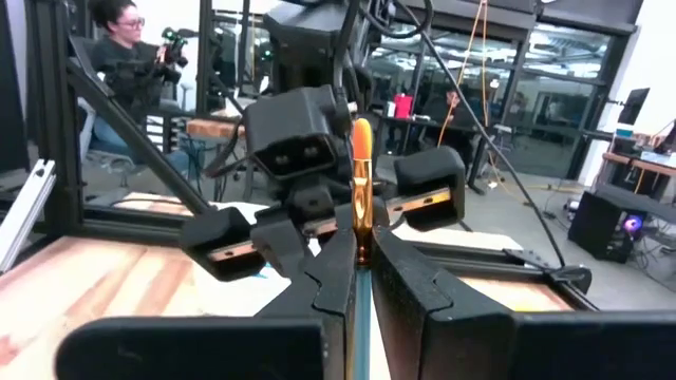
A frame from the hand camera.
Seen from the camera, point (627, 279) lies further off than point (162, 145) by about 1.08 m.
From the camera's viewpoint, the farther of point (626, 175) and the teal-shafted brush at pixel (360, 215) is point (626, 175).
The scene depth at point (560, 39) is 4.34 m.
